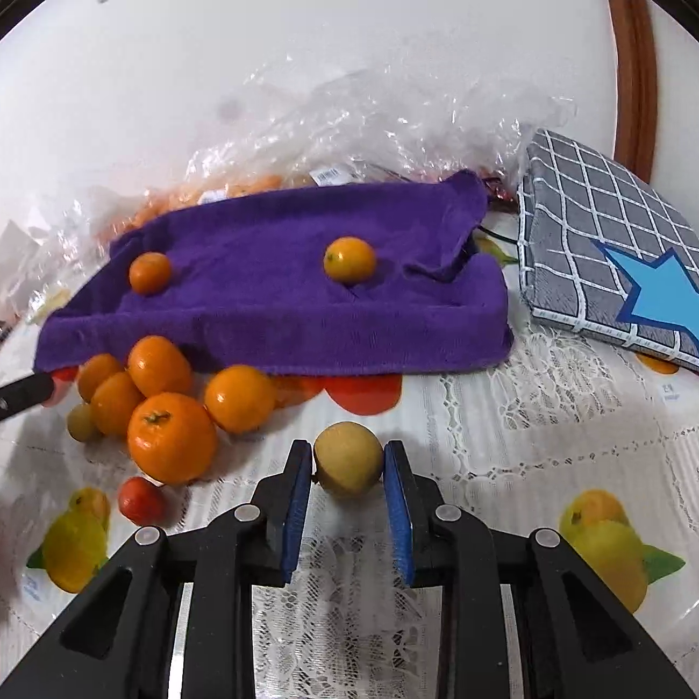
Input: For a loop over y counting down from height-1 in top-left-origin pixel coordinates, which is reached first, the small red fruit at pixel (141, 500) or the yellow-orange fruit at pixel (349, 259)?
Output: the small red fruit
Input: Turn this picture upside down. Is the small red fruit at pixel (141, 500) then on the left or right of the yellow-green round fruit at pixel (348, 464)?
Output: right
Input: If pixel rows were numbered from the bottom of the photo upward, which of the yellow-orange fruit at pixel (349, 259) or the small red fruit at pixel (141, 500) would sit on a higher-numbered row?
Output: the yellow-orange fruit
Input: Which way would a fan aimed from the small yellow-green fruit at pixel (83, 422) at the yellow-orange fruit at pixel (349, 259) push the air, left or right as seen by the camera?
Output: right
Input: If this photo were rotated a quarter turn clockwise, would the yellow-green round fruit at pixel (348, 464) end up below or above the small red fruit at pixel (141, 500)?
Output: below
